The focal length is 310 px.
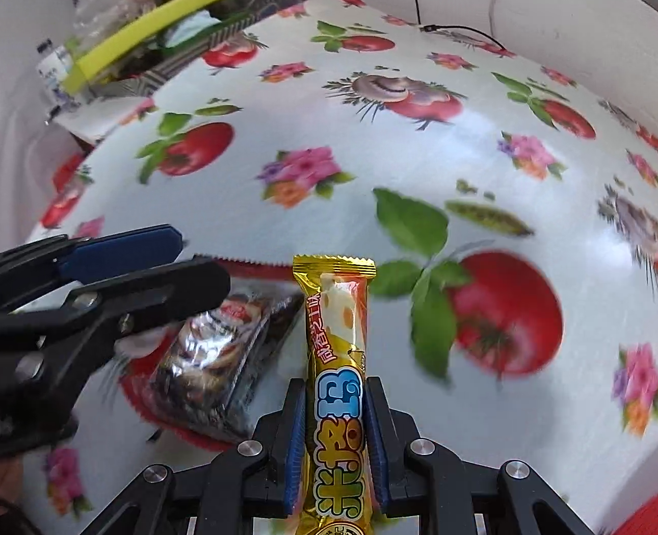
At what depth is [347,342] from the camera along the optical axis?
4.30 inches

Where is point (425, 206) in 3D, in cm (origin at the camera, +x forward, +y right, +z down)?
(16.9, 5.4, -3.5)

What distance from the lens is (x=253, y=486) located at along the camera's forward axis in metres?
0.062

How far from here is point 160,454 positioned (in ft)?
0.378

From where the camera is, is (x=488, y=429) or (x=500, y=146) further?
(x=500, y=146)

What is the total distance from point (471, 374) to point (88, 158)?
1.242 ft

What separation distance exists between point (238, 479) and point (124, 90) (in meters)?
0.509

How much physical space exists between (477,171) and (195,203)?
0.603 feet

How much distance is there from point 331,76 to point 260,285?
22.6 cm

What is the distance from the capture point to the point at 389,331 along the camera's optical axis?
13.6cm

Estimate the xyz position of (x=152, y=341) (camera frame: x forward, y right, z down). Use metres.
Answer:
(0.145, -0.095, 0.037)

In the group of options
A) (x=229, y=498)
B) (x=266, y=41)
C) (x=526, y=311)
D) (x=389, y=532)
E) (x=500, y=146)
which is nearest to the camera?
(x=229, y=498)

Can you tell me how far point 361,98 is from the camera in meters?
0.234

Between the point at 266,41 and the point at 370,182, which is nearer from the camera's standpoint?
the point at 370,182

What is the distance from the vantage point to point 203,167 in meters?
0.209

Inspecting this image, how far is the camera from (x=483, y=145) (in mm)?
195

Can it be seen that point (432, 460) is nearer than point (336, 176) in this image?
Yes

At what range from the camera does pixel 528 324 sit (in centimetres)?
12.9

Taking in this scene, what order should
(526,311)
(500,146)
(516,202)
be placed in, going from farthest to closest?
(500,146) → (516,202) → (526,311)

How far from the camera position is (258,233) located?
171mm

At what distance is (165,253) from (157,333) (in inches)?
1.82

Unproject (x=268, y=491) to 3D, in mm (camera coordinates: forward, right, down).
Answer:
(61, -15, 53)

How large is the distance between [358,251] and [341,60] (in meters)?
0.250
